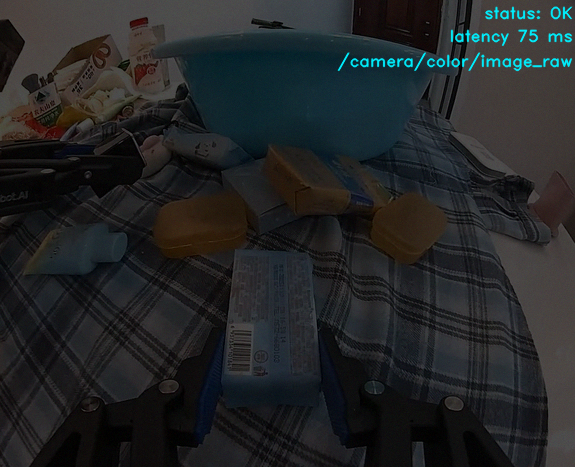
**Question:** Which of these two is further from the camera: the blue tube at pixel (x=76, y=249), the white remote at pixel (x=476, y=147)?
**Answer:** white remote

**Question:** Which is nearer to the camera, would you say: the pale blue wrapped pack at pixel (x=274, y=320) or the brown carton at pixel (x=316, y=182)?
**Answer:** pale blue wrapped pack

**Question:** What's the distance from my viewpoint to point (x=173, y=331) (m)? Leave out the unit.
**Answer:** 0.131

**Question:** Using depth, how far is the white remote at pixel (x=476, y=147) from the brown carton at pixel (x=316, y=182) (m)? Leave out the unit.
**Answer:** 0.310

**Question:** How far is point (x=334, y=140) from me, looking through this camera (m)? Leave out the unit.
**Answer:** 0.206

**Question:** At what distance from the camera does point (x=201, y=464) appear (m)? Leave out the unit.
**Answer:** 0.083

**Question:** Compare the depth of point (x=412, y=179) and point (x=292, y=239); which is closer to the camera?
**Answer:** point (x=292, y=239)

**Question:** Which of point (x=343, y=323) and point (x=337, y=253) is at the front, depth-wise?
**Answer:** point (x=343, y=323)

